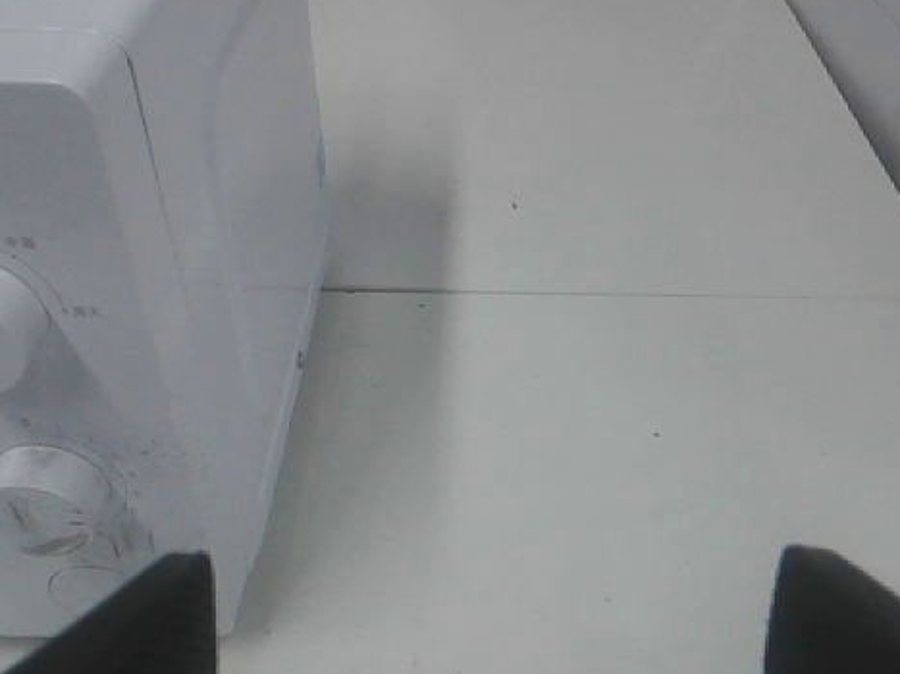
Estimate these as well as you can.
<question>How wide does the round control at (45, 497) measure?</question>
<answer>about 3.9 cm</answer>
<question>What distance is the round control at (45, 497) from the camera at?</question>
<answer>about 31.1 cm</answer>
